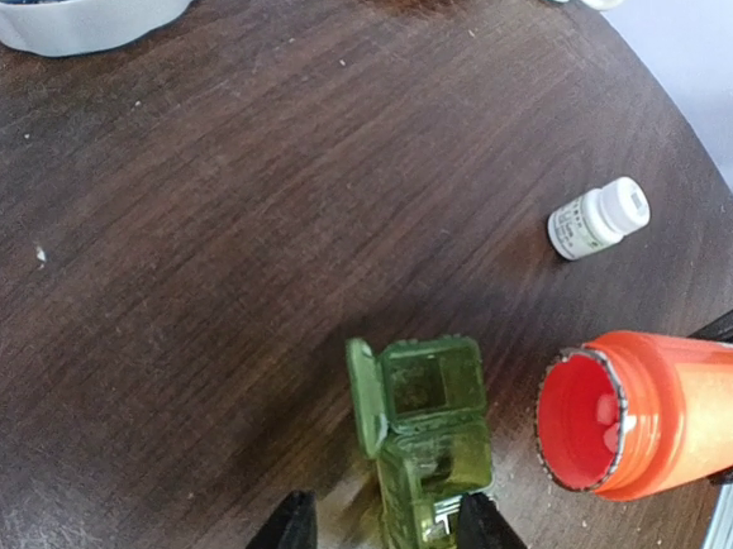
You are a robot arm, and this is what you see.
The range offset of pixel (652, 326) beyond pixel (15, 326) is 12 cm.
The camera's distance to pixel (286, 166) comes out to 17 cm.
Relative to the camera, pixel (327, 166) sits at a depth of 17 cm.
Between pixel (79, 182) and pixel (633, 338), the nearer to the camera turns out to be pixel (633, 338).
The camera's distance to pixel (72, 515) comes out to 10 cm.
Pixel (652, 326) and pixel (72, 515) sit about 31 cm from each other.
Measured in 3D, the distance from pixel (15, 326) to pixel (79, 182) is 6 cm.
